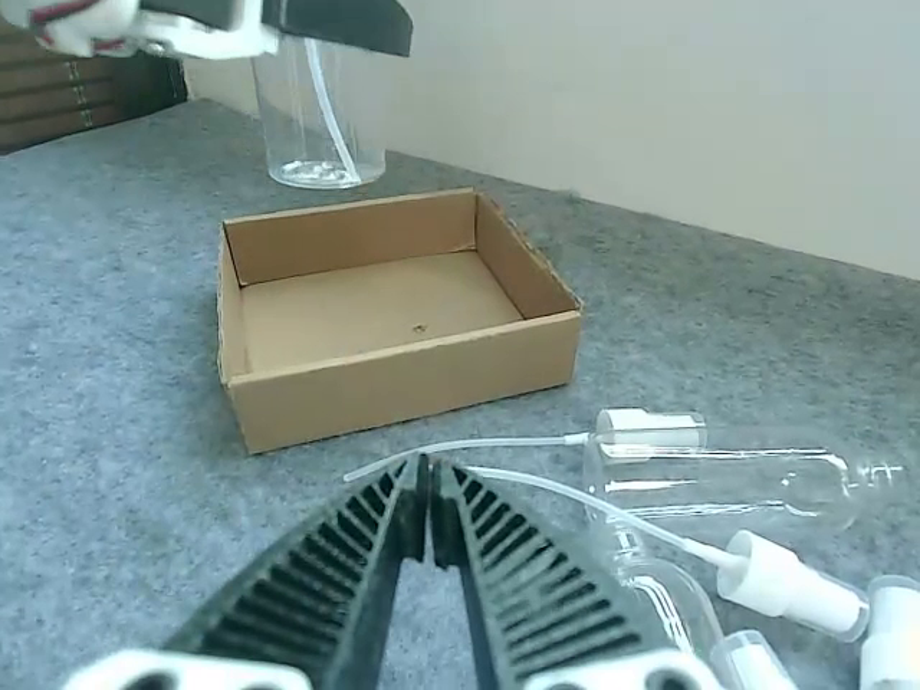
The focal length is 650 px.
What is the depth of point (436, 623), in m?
0.217
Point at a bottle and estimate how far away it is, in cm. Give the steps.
Pixel: (700, 480)
Endpoints: (585, 460), (876, 504)
Apparent size = √((876 - 585)² + (504 - 460)²) = 294 px
True size ≈ 11.4 cm
Depth = focal length · true size / apparent size = 650 · 11.4 / 294 = 25.2 cm
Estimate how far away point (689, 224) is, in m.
0.454
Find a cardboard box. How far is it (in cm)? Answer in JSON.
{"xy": [381, 312], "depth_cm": 36.5}
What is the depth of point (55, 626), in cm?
21.6
